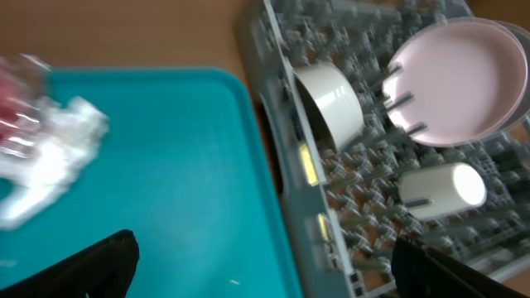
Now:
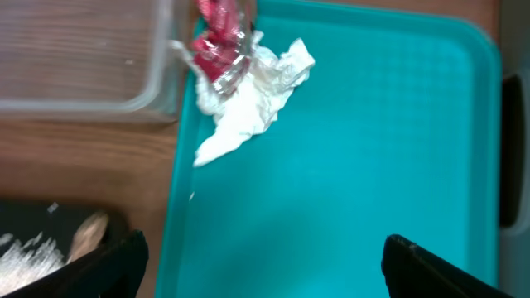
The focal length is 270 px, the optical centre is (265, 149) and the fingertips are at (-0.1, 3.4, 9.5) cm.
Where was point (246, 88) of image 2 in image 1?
[48, 147]
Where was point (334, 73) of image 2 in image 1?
[131, 122]
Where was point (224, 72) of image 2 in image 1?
[8, 135]
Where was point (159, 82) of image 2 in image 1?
out of view
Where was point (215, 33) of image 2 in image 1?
out of view
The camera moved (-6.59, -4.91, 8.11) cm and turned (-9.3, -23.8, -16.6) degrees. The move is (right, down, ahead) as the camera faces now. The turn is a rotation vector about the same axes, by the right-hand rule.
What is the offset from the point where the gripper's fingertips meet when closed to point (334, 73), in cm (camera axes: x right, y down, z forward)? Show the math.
Match in image 1: (131, 122)
Lens distortion: small
Without the rotation = (131, 122) rotated by (9.3, 23.8, 16.6) degrees = (267, 62)
Shift in x = 267 − 334 = -67 px
Pixels from centre = 267 − 265 = 2 px
Depth = (focal length × move right − pixels from centre × move ahead) ÷ shift = (270 × (-6.59) − 2 × 8.11) ÷ (-67) = (-1779.3 − 16.22) ÷ (-67) = -1795.52 ÷ (-67) = 26.8 cm
Right of the camera = (x − centre x) × depth ÷ focal length = (334 − 265) × 26.8 ÷ 270 = 6.8 cm
Down from the camera = (y − centre y) × depth ÷ focal length = (73 − 149) × 26.8 ÷ 270 = -7.5 cm
From the fingertips = (right, down, depth) − fingertips = (6.8, -7.5, 26.8) − (-0.1, 3.4, 9.5) = (6.9, -10.9, 17.3) cm
Between the fingers? no
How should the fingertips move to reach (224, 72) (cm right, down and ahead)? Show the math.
Match in image 1: (8, 135)
Lens distortion: small
Without the rotation = (8, 135) rotated by (9.3, 23.8, 16.6) degrees = (178, 54)
Shift in x = 178 − 224 = -46 px
Pixels from centre = 178 − 265 = -87 px
Depth = (focal length × move right − pixels from centre × move ahead) ÷ shift = (270 × (-6.59) − (-87) × 8.11) ÷ (-46) = (-1779.3 − (-705.57)) ÷ (-46) = -1073.73 ÷ (-46) = 23.3 cm
Right of the camera = (x − centre x) × depth ÷ focal length = (224 − 265) × 23.3 ÷ 270 = -3.5 cm
Down from the camera = (y − centre y) × depth ÷ focal length = (72 − 149) × 23.3 ÷ 270 = -6.6 cm
From the fingertips = (right, down, depth) − fingertips = (-3.5, -6.6, 23.3) − (-0.1, 3.4, 9.5) = (-3.4, -10.0, 13.8) cm
Between the fingers? no
